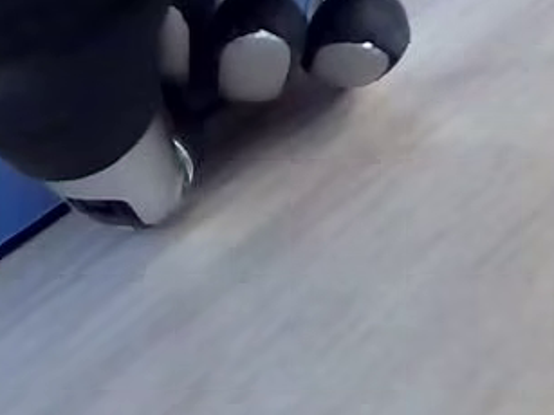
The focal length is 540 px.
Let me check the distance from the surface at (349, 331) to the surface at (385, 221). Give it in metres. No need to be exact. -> 0.02 m
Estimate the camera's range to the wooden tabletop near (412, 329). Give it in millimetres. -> 76 mm
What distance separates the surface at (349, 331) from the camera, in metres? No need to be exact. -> 0.08 m
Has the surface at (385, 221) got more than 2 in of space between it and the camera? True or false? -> true
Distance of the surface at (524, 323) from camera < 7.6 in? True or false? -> true
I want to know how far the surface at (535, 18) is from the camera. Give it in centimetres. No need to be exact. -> 12 cm
